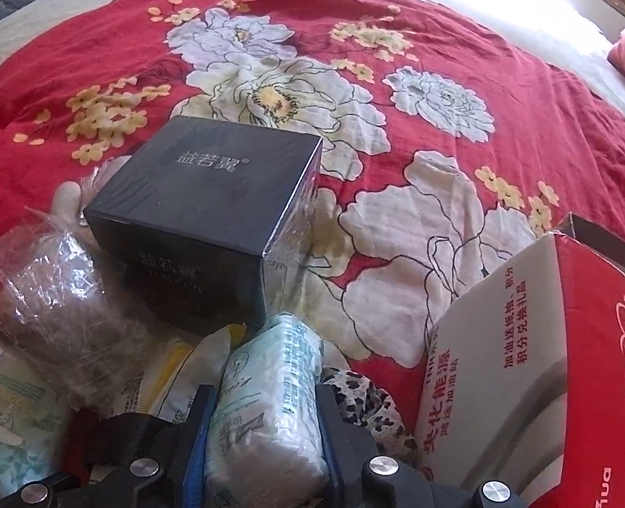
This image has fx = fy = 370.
(1) The bagged toy at (63, 297) is how far from the black box at (202, 212)? Tell me briefly.
Solution: My estimate is 55 millimetres.
(2) The red-and-white carton at (546, 357) is how far from the surface at (138, 447)? Tell me briefly.
Solution: My estimate is 128 millimetres.
(3) The surface at (391, 269) is how far from the surface at (179, 208)? Tell me briefly.
Solution: My estimate is 109 millimetres.
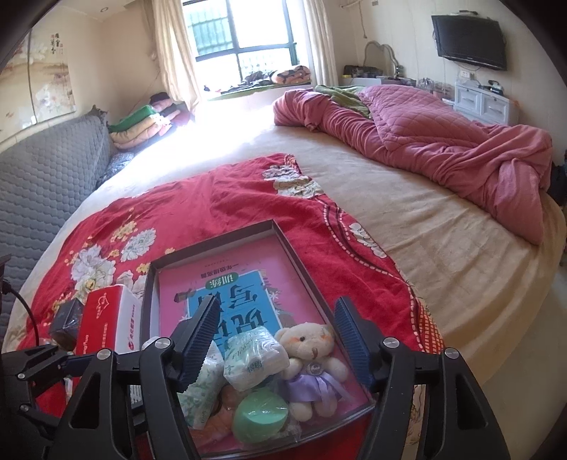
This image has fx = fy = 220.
(4) The green-patterned pack at (254, 357) is how far from the teddy bear at (312, 350)? Tell me briefly.
Solution: My estimate is 54 millimetres.
(5) The red tissue box at (102, 318) is how far from the crumpled pink quilt at (425, 142)? Tell me briefly.
Solution: My estimate is 761 millimetres.
(6) The surface at (223, 102) is how far from the surface at (233, 364)? Tell me briefly.
Solution: My estimate is 2982 millimetres.
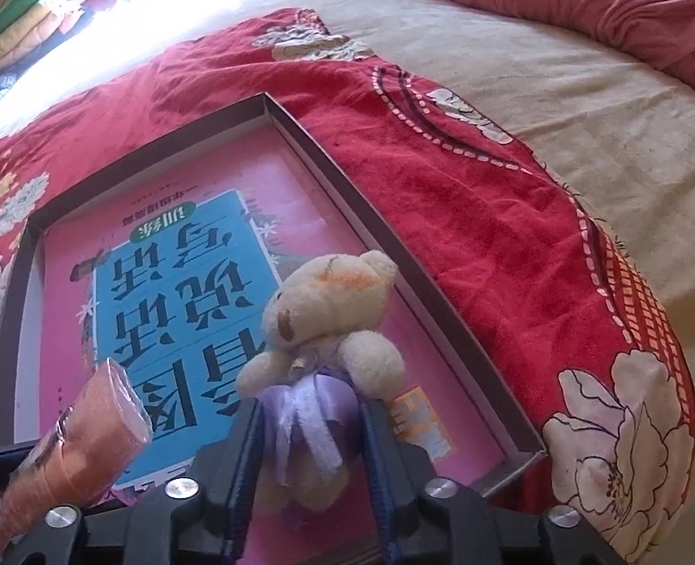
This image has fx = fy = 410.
(7) The teddy at (324, 315) is how far from the surface at (438, 61)? Tell me briefly.
Solution: My estimate is 330 millimetres.
(8) The surface at (59, 72) is how far from the surface at (48, 323)? Tell me briefly.
Solution: My estimate is 1010 millimetres.
(9) The surface at (136, 338) is how far from the surface at (436, 53)? Tell me briefly.
Solution: My estimate is 378 millimetres.
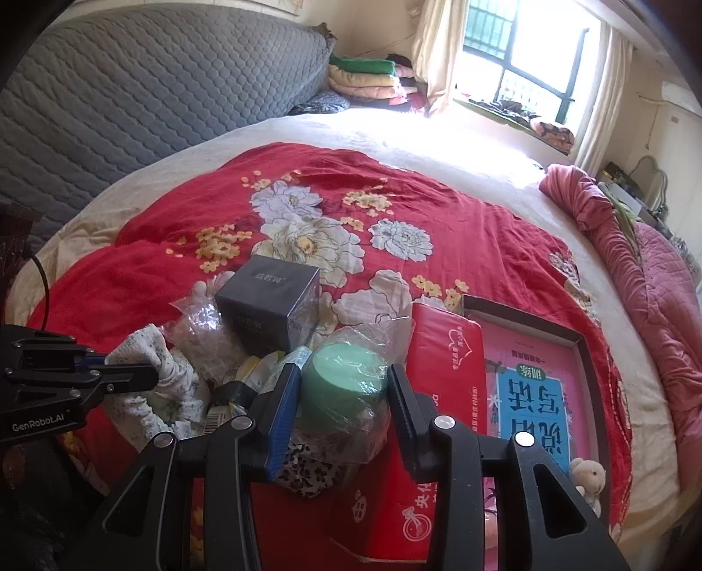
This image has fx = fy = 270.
(10) The green sponge at (347, 378) is how far from the book at (535, 387)? Tell me briefly.
Solution: My estimate is 273 millimetres.
(11) The surface at (525, 395) is how far from the red pack at (443, 352)? Tell me briefly.
Solution: My estimate is 169 millimetres.
(12) The surface at (496, 135) is how far from the surface at (361, 164)? Tell me briefly.
Solution: My estimate is 2494 millimetres.
